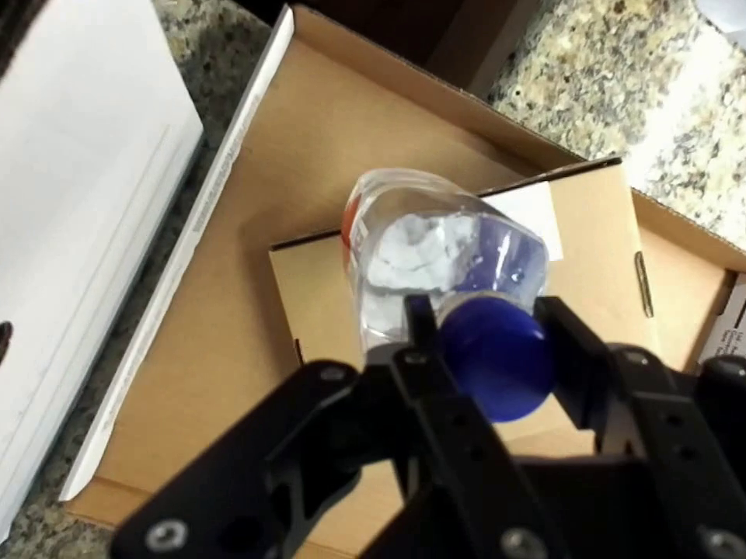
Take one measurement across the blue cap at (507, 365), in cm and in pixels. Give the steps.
Actual size: about 3.4 cm
Opposite edges: (456, 308), (541, 403)
Size in the image = sqrt((541 - 456)^2 + (403 - 308)^2) = 127 px
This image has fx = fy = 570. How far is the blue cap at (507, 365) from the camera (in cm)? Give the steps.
Distance from the camera = focal length * actual size / size in the image = 570 * 3.4 / 127 = 15.3 cm
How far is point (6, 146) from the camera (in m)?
0.124
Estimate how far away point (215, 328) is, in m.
0.371
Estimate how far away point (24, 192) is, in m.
0.143
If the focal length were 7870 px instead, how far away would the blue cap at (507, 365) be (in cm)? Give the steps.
Distance from the camera = focal length * actual size / size in the image = 7870 * 3.4 / 127 = 210.7 cm
